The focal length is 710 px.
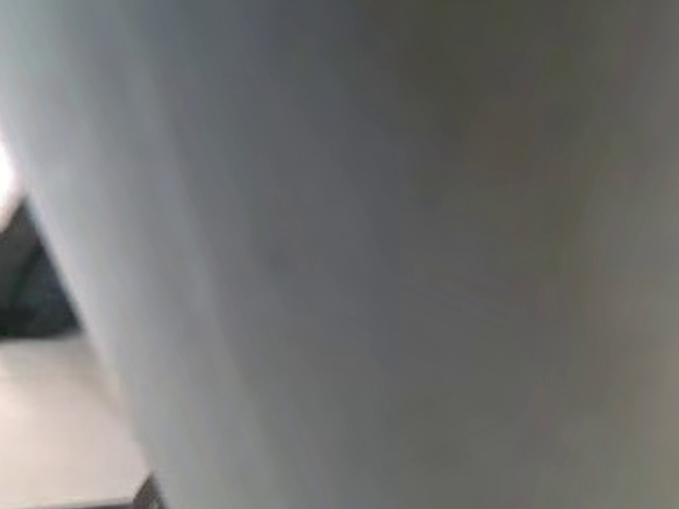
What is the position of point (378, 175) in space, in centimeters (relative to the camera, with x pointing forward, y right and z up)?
(4.9, 0.3, 0.5)

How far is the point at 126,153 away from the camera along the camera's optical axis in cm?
5.3

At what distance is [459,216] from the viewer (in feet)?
0.161

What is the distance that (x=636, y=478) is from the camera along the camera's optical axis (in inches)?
2.18

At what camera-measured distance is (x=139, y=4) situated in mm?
47

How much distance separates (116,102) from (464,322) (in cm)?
2.9

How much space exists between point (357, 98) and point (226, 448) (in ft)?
0.103

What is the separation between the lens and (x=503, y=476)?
2.18 inches

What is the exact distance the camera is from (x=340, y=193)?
5.0cm

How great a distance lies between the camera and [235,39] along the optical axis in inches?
1.87

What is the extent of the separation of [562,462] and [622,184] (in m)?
0.022

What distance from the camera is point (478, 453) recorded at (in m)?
0.055

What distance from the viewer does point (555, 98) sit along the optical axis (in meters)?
0.046

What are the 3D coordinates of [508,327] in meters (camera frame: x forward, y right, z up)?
(0.051, 0.012, -0.005)

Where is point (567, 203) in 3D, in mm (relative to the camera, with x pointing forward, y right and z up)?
(48, 16, 3)

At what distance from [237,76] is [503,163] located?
19 millimetres
